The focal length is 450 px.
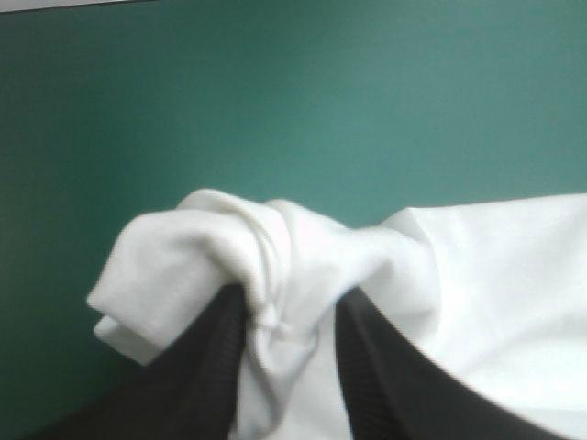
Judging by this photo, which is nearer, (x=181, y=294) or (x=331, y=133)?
(x=181, y=294)

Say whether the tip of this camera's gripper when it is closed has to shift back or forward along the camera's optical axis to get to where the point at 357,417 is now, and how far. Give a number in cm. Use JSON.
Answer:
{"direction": "back", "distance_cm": 2.7}

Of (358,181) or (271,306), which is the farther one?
(358,181)

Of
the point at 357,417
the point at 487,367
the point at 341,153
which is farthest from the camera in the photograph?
the point at 341,153

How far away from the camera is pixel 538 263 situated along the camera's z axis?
0.206m

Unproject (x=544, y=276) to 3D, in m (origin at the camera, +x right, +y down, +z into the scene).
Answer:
(0.112, 0.035, 0.202)

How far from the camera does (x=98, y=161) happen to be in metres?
0.234

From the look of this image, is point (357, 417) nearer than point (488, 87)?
Yes

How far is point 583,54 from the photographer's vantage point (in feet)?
0.991

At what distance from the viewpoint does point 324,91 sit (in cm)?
26.7

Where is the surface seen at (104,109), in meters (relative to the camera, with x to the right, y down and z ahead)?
(-0.100, -0.048, 0.247)

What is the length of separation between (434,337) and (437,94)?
0.151 metres

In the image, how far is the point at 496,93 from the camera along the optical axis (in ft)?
0.917

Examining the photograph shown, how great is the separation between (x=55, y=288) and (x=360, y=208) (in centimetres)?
15.0

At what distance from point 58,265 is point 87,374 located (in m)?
0.051

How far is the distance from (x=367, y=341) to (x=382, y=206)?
0.158 m

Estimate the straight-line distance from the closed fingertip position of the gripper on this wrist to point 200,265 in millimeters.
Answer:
29

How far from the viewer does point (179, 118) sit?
24.9 cm

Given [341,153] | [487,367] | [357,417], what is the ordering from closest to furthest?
[357,417] → [487,367] → [341,153]

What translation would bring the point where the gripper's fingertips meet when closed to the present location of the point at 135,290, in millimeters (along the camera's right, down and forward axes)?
(-44, -6, 5)

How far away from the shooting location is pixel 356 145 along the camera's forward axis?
25.3cm

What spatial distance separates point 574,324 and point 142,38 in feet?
0.873

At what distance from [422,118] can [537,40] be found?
10.9cm

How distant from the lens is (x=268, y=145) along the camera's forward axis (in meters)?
0.247

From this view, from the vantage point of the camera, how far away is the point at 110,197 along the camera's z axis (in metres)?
0.226

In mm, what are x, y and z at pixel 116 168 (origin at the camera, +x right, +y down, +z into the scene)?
(-88, -15, 233)

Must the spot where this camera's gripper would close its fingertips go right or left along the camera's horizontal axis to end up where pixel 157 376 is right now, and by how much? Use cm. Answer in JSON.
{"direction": "left", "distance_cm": 2.3}
